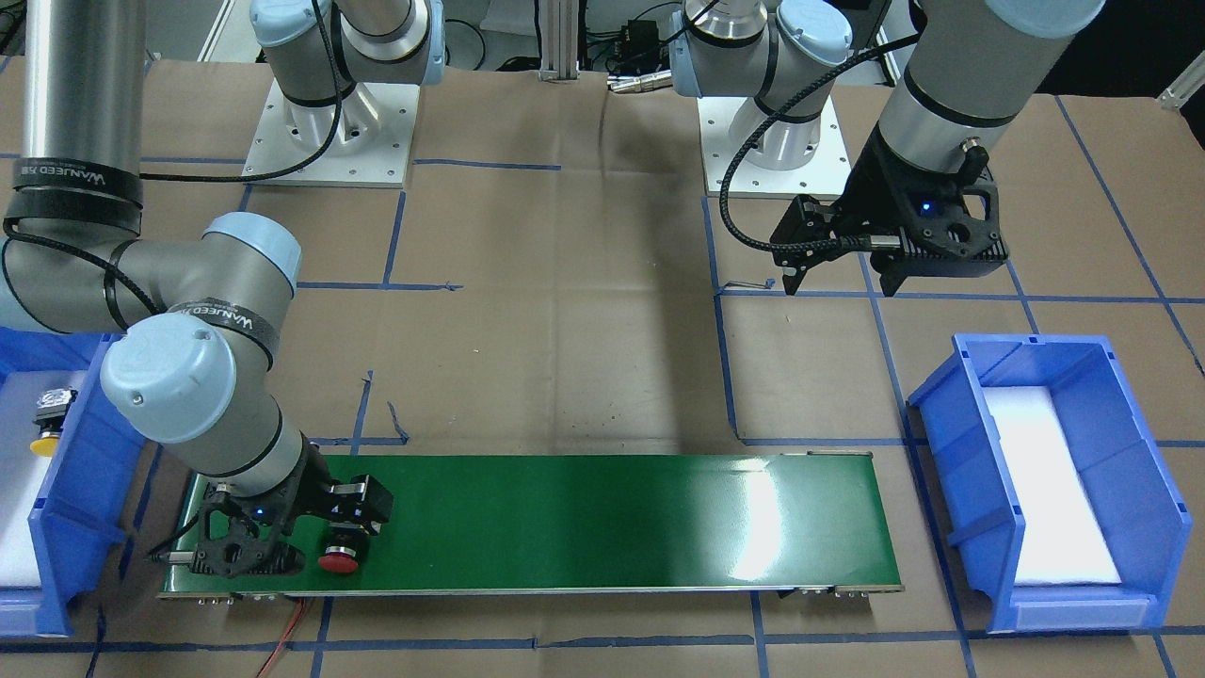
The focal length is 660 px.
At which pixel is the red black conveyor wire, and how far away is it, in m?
(299, 604), 0.734 m
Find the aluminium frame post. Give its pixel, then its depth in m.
(560, 19), 1.089 m
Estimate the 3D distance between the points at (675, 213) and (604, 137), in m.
0.203
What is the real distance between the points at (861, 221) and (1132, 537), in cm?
58.2
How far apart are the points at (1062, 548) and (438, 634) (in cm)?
74.2
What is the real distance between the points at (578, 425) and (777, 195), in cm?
52.4
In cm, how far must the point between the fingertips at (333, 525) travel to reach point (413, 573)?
9.7
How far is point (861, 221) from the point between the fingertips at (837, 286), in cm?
10.1
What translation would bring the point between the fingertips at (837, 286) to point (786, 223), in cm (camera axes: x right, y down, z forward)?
-6.5, -4.5, -6.6
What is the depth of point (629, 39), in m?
2.268
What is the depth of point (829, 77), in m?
0.970
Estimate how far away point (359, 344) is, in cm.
91.3
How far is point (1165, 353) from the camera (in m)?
0.970
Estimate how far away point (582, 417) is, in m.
0.873
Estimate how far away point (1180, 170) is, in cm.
116.5
